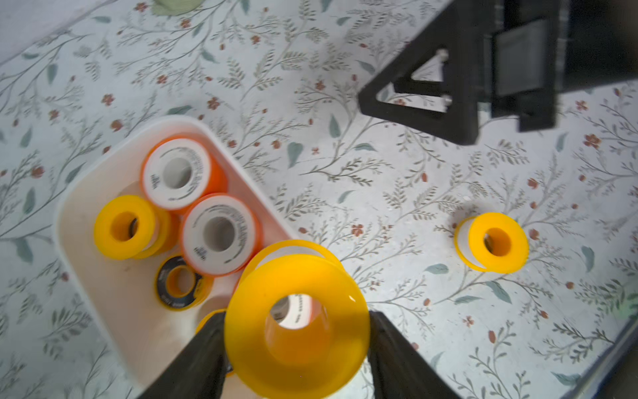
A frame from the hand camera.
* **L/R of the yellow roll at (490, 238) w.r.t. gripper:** Right
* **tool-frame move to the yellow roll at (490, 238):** Right 205 mm / down 60 mm / forward 137 mm
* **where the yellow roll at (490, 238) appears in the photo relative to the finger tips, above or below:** Above
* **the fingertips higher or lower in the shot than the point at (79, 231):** Lower
